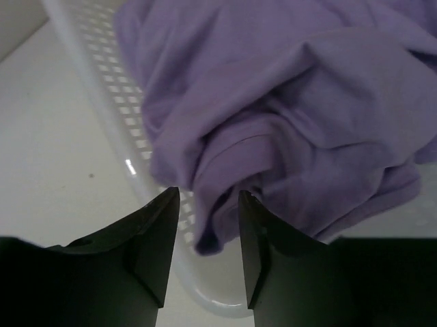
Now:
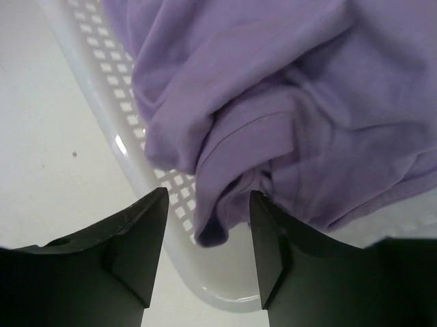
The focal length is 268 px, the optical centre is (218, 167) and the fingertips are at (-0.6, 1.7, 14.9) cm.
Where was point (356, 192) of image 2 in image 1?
[337, 204]
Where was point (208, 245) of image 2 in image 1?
[204, 253]
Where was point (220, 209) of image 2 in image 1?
[215, 221]
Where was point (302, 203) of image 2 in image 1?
[290, 215]
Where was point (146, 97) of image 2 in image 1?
[152, 124]
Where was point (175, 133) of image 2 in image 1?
[173, 153]
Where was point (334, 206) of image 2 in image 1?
[318, 218]
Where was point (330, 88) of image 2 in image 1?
[306, 114]
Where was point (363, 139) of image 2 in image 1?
[337, 157]
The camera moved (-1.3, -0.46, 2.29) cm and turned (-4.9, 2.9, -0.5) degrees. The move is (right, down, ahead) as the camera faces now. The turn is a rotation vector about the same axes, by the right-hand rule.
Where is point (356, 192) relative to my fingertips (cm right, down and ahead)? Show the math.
Same point in image 1: (337, 204)
Lens distortion: small
Corrected for the turn = (337, 204) rotated by (4.9, -2.9, 0.5) degrees = (320, 181)
Parallax in x = 320 - 356 = -36 px
Pixels from centre = 320 - 218 = 102 px
Depth = (focal length * move right - pixels from centre * move ahead) / parallax = (268 * (-1.3) - 102 * 2.29) / (-36) = (-348.4 - 233.58) / (-36) = -581.98 / (-36) = 16.2 cm
Right of the camera = (x - centre x) * depth / focal length = (356 - 218) * 16.2 / 268 = 8.3 cm
Down from the camera = (y - centre y) * depth / focal length = (192 - 167) * 16.2 / 268 = 1.5 cm
Offset = (right, down, depth) - fingertips = (8.3, 1.5, 16.2) - (-0.6, 1.7, 14.9) = (8.9, -0.2, 1.3) cm
If I closed now, would that point be between the fingertips? no
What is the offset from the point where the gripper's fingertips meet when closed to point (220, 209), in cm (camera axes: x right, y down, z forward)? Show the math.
Same point in image 1: (215, 221)
Lens distortion: small
Corrected for the turn = (215, 221) rotated by (4.9, -2.9, 0.5) degrees = (201, 197)
Parallax in x = 201 - 220 = -19 px
Pixels from centre = 201 - 218 = -17 px
Depth = (focal length * move right - pixels from centre * move ahead) / parallax = (268 * (-1.3) - (-17) * 2.29) / (-19) = (-348.4 - (-38.93)) / (-19) = -309.47 / (-19) = 16.3 cm
Right of the camera = (x - centre x) * depth / focal length = (220 - 218) * 16.3 / 268 = 0.1 cm
Down from the camera = (y - centre y) * depth / focal length = (209 - 167) * 16.3 / 268 = 2.6 cm
Offset = (right, down, depth) - fingertips = (0.1, 2.6, 16.3) - (-0.6, 1.7, 14.9) = (0.7, 0.9, 1.4) cm
If I closed now, would that point be between the fingertips? maybe
